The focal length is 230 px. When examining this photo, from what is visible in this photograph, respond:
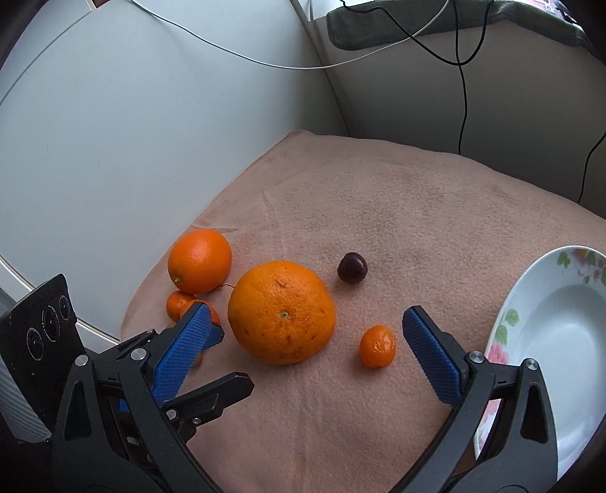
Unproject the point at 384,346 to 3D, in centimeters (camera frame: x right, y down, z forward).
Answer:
(4.9, 6.6, 12.7)

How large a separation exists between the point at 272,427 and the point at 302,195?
0.24 m

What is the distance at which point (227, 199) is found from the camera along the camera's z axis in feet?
1.09

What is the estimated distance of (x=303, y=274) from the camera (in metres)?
0.15

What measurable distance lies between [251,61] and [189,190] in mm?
227

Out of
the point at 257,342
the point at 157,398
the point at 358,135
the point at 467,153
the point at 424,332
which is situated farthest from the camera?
the point at 358,135

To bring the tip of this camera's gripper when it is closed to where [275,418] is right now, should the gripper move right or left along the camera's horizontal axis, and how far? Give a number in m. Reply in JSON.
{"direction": "left", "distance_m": 0.022}

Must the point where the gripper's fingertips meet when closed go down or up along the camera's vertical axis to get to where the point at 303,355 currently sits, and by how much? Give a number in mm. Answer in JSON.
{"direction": "down", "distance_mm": 40}

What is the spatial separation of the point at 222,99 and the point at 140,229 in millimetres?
220

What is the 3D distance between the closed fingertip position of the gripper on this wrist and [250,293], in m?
0.04

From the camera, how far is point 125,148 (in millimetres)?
214

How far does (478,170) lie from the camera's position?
0.619ft

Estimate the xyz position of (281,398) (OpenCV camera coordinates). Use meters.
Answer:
(-0.017, 0.116, 0.143)

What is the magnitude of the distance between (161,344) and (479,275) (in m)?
0.20

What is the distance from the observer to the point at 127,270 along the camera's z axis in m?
0.27

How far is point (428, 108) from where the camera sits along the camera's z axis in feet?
0.98

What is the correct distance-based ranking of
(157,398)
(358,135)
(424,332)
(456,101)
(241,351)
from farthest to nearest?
(358,135) > (456,101) > (241,351) > (424,332) > (157,398)

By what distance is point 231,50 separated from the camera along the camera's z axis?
0.25m

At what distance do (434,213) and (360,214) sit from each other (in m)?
0.07

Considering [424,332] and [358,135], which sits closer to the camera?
[424,332]

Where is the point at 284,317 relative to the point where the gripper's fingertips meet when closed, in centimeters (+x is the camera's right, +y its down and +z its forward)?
(-1.3, 1.0, 0.5)

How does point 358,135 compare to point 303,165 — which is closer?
point 303,165

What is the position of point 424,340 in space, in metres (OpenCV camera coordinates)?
(0.050, 0.042, 0.082)

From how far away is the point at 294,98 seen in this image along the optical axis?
1.204ft

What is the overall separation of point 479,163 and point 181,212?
0.39 meters

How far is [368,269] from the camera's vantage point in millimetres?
184

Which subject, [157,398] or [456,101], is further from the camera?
[456,101]
